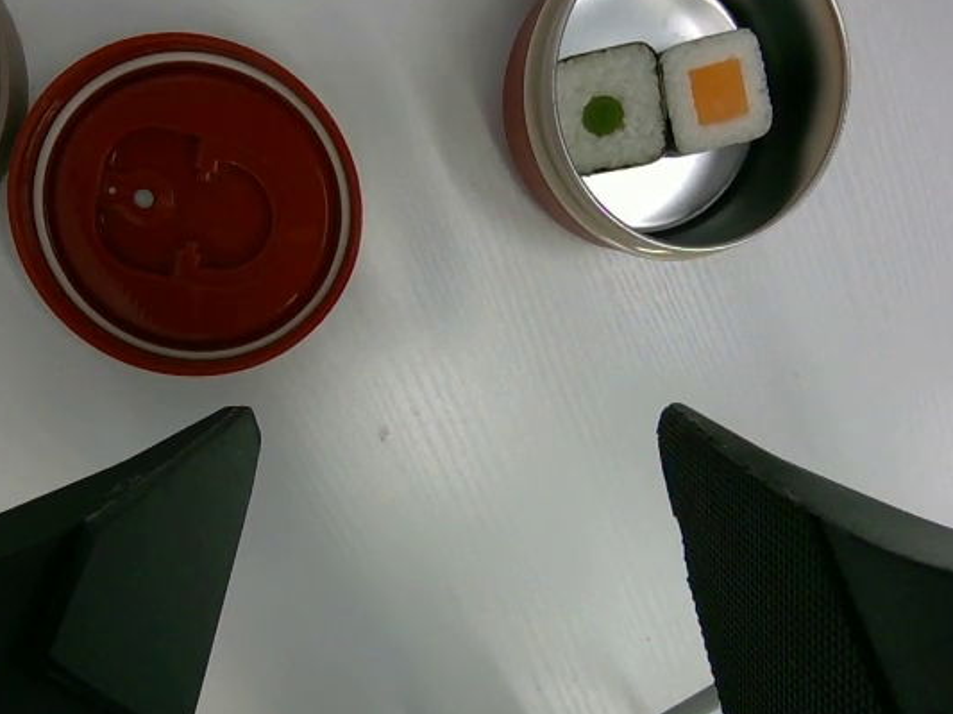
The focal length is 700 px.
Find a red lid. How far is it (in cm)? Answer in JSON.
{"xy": [185, 208], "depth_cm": 25.0}
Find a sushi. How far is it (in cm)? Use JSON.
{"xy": [610, 110], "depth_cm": 24.2}
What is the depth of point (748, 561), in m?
0.10
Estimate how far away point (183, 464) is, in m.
0.11
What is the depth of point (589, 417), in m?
0.30
